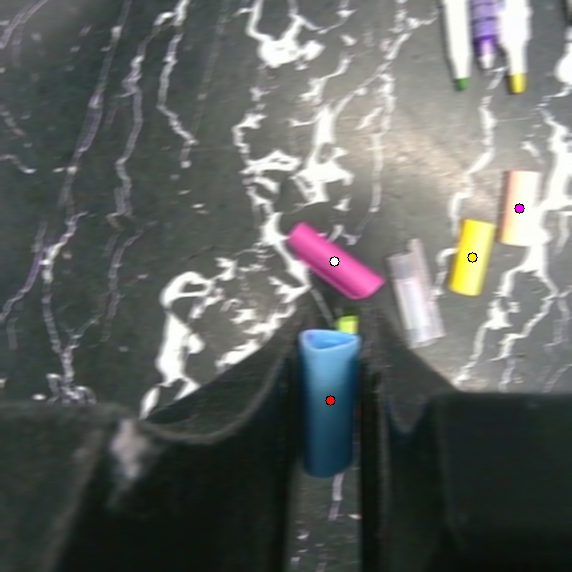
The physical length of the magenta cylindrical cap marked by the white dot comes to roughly 41 mm.
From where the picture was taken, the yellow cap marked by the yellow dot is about 216 mm away.
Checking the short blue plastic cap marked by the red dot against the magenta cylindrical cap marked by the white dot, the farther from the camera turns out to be the magenta cylindrical cap.
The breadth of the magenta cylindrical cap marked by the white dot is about 16 mm.
